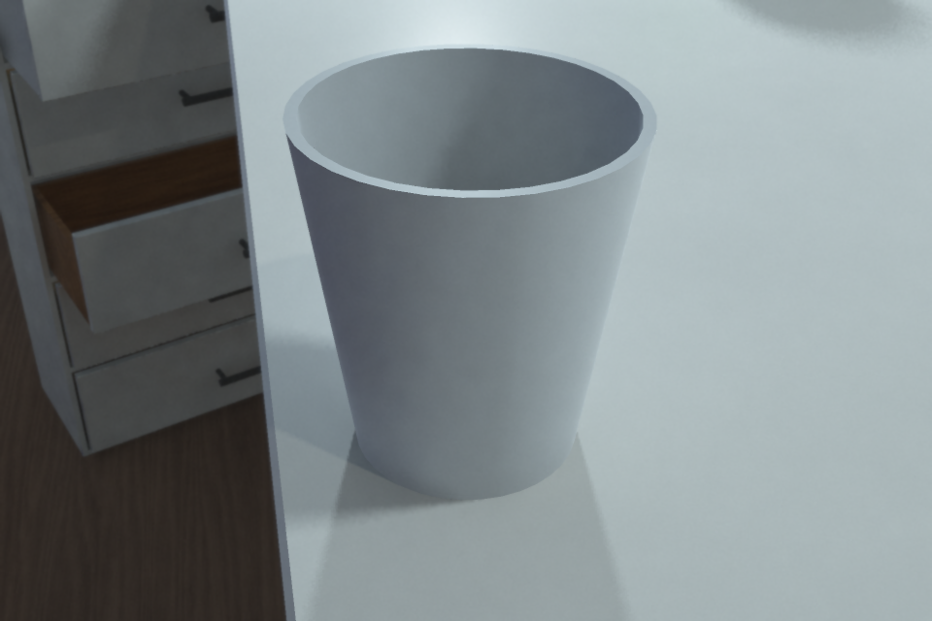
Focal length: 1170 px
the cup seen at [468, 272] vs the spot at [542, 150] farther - the spot at [542, 150]
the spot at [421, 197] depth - 229 mm
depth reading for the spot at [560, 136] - 296 mm
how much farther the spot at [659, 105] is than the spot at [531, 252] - 252 mm
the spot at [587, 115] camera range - 288 mm
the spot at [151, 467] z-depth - 1623 mm
